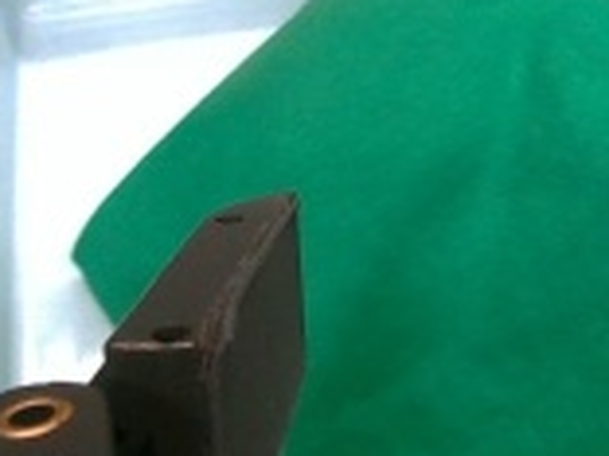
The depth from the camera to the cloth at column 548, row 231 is 15.4 centimetres.
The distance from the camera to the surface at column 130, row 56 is 23.4 centimetres.
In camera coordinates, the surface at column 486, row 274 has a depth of 15.6 centimetres.
